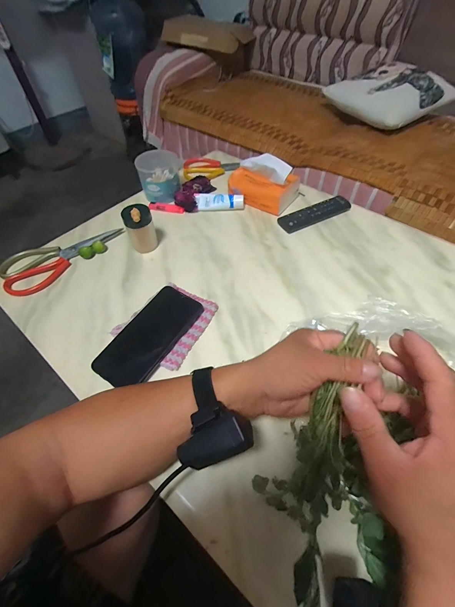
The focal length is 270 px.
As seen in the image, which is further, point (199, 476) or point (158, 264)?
point (158, 264)

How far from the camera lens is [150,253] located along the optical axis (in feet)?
1.717

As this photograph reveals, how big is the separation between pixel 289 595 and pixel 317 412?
0.541ft

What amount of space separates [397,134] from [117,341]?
4.145 feet

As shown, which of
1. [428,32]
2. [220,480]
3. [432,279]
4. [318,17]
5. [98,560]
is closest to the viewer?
[220,480]

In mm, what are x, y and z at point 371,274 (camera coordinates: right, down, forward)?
(260, -53, 493)

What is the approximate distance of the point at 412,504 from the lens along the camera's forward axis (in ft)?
0.617

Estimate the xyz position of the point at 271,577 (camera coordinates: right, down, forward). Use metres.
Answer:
(0.042, 0.261, 0.260)

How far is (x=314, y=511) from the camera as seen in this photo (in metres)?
0.273

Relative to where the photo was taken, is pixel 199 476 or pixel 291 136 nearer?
pixel 199 476

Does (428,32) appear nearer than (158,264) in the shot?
No

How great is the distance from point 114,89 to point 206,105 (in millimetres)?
875

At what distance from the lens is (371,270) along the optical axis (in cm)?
49.7

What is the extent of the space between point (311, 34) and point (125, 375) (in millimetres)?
1790

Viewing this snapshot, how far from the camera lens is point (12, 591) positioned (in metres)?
0.344

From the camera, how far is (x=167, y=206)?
0.606 m

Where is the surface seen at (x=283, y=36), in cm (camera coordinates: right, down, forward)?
(29.4, -140.2, 143.3)

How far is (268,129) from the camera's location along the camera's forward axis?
3.699 ft

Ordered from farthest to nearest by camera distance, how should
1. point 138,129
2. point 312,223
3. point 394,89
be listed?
1. point 138,129
2. point 394,89
3. point 312,223

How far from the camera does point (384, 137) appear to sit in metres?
1.046

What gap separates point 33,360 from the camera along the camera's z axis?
3.381 ft

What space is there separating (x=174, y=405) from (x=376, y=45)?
5.642ft

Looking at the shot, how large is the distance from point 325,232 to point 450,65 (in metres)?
1.356
